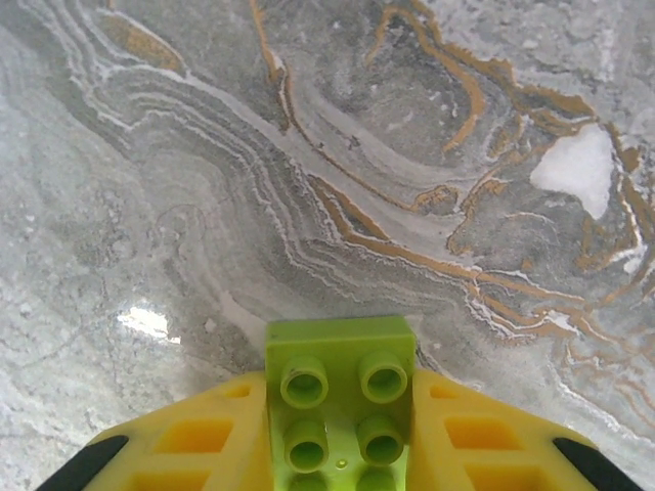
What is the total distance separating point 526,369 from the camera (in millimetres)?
102

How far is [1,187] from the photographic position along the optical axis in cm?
7.6

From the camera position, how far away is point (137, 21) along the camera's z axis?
72 mm

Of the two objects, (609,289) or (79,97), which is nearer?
(79,97)

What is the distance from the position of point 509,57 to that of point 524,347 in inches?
2.67

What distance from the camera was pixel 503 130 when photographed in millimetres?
85

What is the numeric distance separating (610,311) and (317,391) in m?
0.077

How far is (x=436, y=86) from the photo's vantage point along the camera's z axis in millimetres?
81

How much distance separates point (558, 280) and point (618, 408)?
0.150ft

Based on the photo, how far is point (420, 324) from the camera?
0.095 meters

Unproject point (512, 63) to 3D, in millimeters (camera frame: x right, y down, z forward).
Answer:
(37, -37, 82)

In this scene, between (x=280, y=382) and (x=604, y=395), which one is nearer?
(x=280, y=382)

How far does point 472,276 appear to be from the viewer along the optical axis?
93 mm

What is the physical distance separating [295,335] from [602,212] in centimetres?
7.6

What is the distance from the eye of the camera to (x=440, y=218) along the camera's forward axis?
8.8 centimetres

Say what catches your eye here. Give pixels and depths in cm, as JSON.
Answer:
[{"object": "green brick", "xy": [340, 393], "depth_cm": 8.6}]

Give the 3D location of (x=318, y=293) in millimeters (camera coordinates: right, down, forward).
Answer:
(-3, 10, 89)
